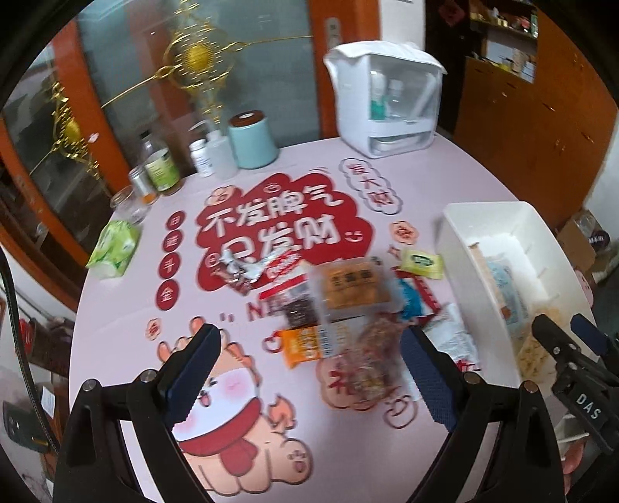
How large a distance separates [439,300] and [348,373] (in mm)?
178

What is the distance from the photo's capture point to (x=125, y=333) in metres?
0.33

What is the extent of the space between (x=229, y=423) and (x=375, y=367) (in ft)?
0.66

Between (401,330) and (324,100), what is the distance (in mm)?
631

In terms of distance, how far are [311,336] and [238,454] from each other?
0.19 metres

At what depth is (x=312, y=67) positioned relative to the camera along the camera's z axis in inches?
19.53

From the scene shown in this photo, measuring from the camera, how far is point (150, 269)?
1.359 feet

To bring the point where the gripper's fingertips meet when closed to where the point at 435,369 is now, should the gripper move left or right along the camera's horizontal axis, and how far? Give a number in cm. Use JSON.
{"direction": "right", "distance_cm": 4.8}

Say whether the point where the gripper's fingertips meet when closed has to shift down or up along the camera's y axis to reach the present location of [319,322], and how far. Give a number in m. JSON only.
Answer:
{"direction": "down", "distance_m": 0.043}

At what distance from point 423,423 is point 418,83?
27.28 inches

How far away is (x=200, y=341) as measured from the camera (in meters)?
0.09

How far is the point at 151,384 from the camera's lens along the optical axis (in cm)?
6.2

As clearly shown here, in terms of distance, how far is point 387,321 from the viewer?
0.899ft

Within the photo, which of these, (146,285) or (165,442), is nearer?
(165,442)

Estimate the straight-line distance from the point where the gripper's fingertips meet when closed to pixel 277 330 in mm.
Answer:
208

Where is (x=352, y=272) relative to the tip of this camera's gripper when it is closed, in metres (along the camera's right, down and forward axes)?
(0.061, -0.022, 0.188)

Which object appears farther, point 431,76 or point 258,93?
point 258,93

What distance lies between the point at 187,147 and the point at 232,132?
0.19 metres

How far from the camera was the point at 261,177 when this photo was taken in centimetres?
55.3

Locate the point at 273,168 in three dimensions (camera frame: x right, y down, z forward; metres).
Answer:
(-0.088, -0.242, 0.573)

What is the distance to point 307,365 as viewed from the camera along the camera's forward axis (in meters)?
0.29

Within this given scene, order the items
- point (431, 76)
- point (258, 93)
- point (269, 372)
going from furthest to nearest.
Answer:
point (258, 93) → point (431, 76) → point (269, 372)

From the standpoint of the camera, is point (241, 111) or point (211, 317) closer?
point (211, 317)

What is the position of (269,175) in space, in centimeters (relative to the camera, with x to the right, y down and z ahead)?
(-9.2, -21.2, 55.2)

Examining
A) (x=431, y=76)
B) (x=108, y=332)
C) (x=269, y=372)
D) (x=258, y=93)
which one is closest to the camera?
(x=269, y=372)

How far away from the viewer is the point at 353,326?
29.1 cm

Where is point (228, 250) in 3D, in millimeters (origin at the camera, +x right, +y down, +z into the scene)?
(-146, -22, 421)
